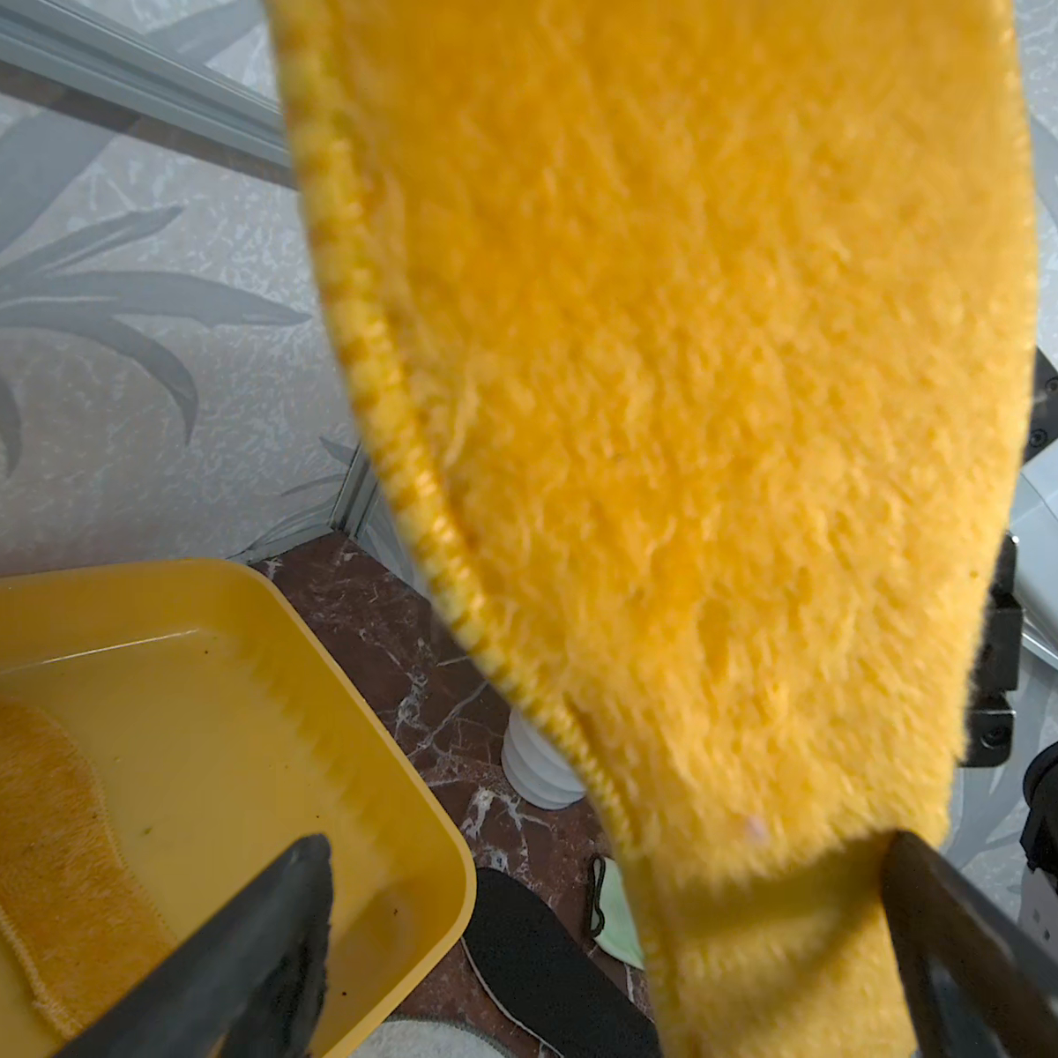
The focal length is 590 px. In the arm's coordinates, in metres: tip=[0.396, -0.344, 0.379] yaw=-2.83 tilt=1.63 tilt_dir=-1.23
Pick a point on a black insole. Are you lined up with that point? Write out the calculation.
Black insole: pixel (547, 982)
Going straight down, the gripper lands at: (612, 860)
Error right in the picture ≈ 0.139 m (measured in the arm's xy plane; from this camera angle, the point appears left of the landing spot)
Error up in the picture ≈ 0.215 m (measured in the arm's xy plane; from this camera angle, the point appears below the landing spot)
Picture right, in the arm's axes = (cos(yaw), sin(yaw)) = (cos(-2.83), sin(-2.83)) = (-0.952, -0.307)
Picture up, in the arm's axes = (-sin(yaw), cos(yaw)) = (0.307, -0.952)
Move = error right × picture right + error up × picture up = 0.139 × (-0.952, -0.307) + 0.215 × (0.307, -0.952) = (-0.066, -0.247) m
Target = tip + move = (0.396, -0.344) + (-0.066, -0.247) = (0.330, -0.591) m
Distance to move = √((-0.066)² + (-0.247)²) = 0.256 m
Lined up (within 0.02 m)? 0.256 ≥ 0.02, so no
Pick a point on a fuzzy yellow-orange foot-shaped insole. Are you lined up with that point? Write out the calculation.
Fuzzy yellow-orange foot-shaped insole: pixel (6, 817)
Going straight down, the gripper lands at: (612, 860)
Error right in the picture ≈ -0.217 m
Error up in the picture ≈ 0.188 m
Picture right, in the arm's axes = (cos(yaw), sin(yaw)) = (cos(-2.83), sin(-2.83)) = (-0.952, -0.307)
Picture up, in the arm's axes = (-sin(yaw), cos(yaw)) = (0.307, -0.952)
Move = error right × picture right + error up × picture up = -0.217 × (-0.952, -0.307) + 0.188 × (0.307, -0.952) = (0.264, -0.112) m
Target = tip + move = (0.396, -0.344) + (0.264, -0.112) = (0.660, -0.456) m
Distance to move = √(0.264² + (-0.112)²) = 0.287 m
Lined up (within 0.02 m)? 0.287 ≥ 0.02, so no
